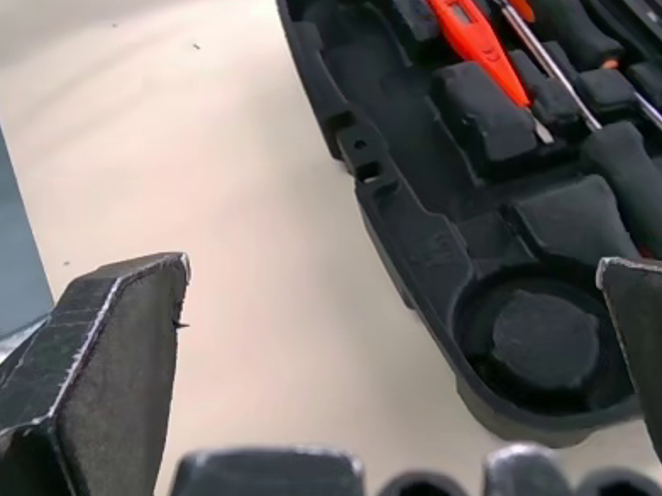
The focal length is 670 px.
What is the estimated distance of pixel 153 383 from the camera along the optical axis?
86 mm

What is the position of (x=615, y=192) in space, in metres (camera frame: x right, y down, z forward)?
(0.097, -0.019, 0.228)

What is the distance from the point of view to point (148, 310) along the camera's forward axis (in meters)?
0.086

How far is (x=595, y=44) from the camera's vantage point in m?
0.267

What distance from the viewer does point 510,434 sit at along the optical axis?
19.3 centimetres

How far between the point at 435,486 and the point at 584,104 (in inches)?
9.09

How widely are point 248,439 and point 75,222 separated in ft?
0.383

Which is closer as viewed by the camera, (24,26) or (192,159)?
(192,159)

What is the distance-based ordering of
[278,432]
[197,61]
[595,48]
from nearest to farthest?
[278,432] < [595,48] < [197,61]

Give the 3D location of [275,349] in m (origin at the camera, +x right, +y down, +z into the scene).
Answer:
(-0.019, 0.034, 0.230)

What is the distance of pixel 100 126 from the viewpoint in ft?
0.982

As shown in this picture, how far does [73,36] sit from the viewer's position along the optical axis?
0.337 m

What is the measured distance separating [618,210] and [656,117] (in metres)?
0.052

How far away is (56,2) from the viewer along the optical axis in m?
0.354

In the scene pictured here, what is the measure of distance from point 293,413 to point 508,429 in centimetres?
6.8

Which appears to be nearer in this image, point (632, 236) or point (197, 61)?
point (632, 236)

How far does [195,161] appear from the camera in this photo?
28.2 centimetres

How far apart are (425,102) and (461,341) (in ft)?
0.372

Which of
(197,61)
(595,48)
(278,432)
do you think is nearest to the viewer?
(278,432)

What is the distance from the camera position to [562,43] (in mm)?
275

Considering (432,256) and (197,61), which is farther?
(197,61)

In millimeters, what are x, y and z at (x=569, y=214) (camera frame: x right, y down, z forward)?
(79, -11, 222)

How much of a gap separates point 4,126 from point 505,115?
0.716 feet
